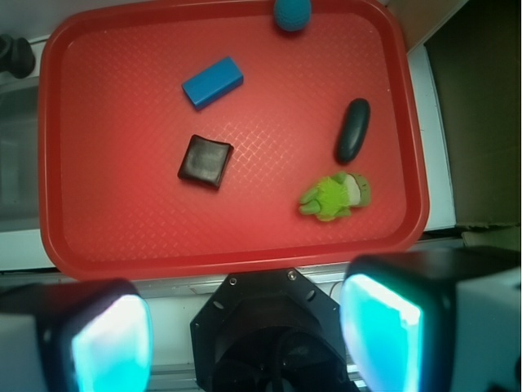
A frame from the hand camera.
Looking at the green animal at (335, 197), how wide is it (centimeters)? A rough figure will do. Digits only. 4
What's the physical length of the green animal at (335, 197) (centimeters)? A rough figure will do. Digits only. 7
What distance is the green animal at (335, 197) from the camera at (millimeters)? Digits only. 258
